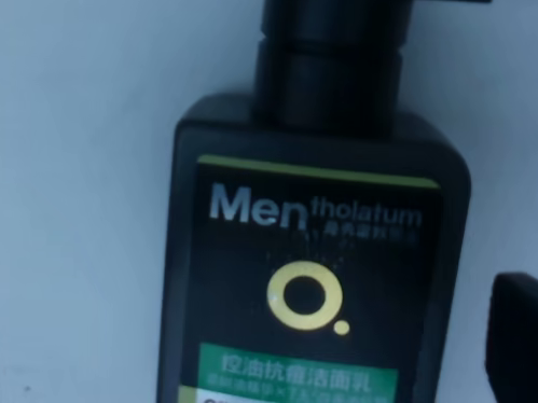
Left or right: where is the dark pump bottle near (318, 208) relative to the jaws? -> right
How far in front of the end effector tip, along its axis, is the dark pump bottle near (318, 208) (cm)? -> 3.0
